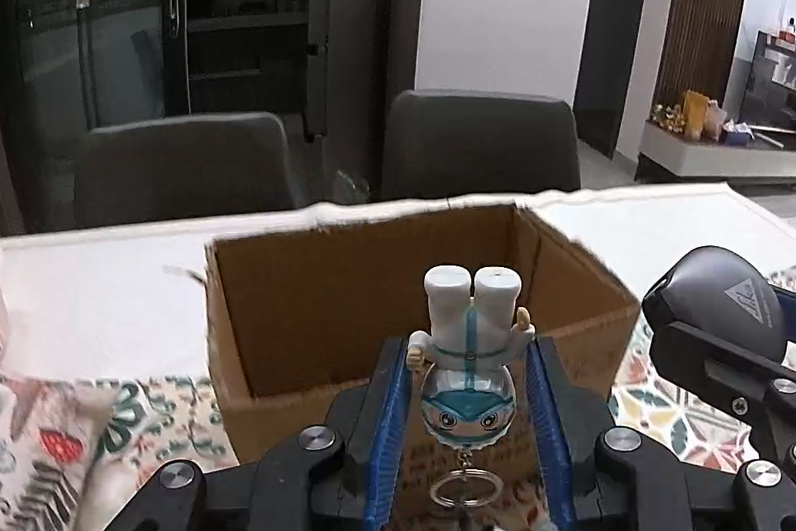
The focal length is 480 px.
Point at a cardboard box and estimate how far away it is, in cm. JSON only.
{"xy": [304, 307], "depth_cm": 31.9}
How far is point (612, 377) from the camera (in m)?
0.275
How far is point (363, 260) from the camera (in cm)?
32.3
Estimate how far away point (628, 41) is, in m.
2.861
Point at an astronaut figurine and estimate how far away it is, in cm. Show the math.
Pixel: (475, 335)
Endpoints: (408, 347), (508, 371)
Apparent size = sqrt((508 - 408)^2 + (371 - 347)^2) = 103 px
True size: about 2.5 cm
Distance from the camera = focal length * true size / apparent size = 480 * 2.5 / 103 = 11.7 cm
